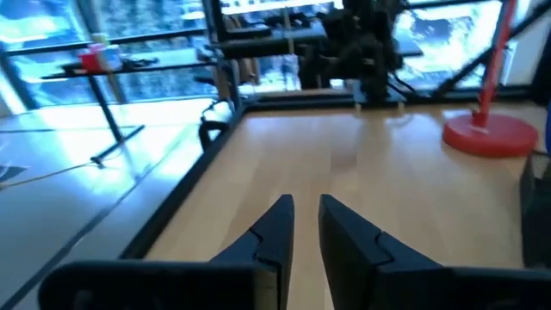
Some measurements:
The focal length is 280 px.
Relative to the camera, is point (330, 192) nearer than point (77, 127)? (yes/no)
Yes.

Relative to the camera, is point (136, 126) nearer than point (101, 52)? (yes/no)
No.

Relative to the camera, is point (170, 26) nearer than point (50, 112)? (yes/no)
Yes.

Give the depth of point (122, 135) relative to the camera. (Unit: feet)
Roughly 9.2 feet.

What is the direct line distance between point (136, 126) and point (330, 192)? (Unit: feet)
Roughly 10.2 feet.

Quick check: how far is point (77, 127) from point (101, 52)? (Unit: feet)
Roughly 5.4 feet.

